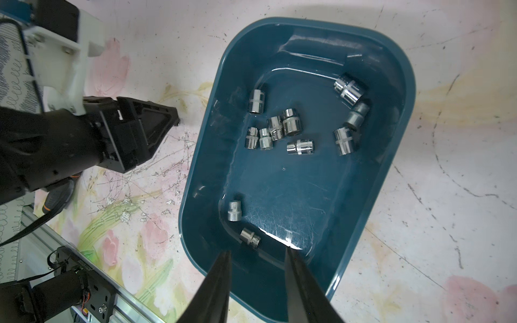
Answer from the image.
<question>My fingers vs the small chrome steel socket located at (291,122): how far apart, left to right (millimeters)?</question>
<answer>Right: 39 mm</answer>
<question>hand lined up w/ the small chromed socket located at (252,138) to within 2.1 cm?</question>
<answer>Yes</answer>
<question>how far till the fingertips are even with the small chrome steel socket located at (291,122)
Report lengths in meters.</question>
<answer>Approximately 0.136 m</answer>
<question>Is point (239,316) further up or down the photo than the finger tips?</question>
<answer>Down</answer>
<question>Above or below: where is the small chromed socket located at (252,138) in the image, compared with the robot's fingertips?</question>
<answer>Above</answer>
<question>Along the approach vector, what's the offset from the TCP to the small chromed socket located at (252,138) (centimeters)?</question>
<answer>Approximately 14.7 cm</answer>
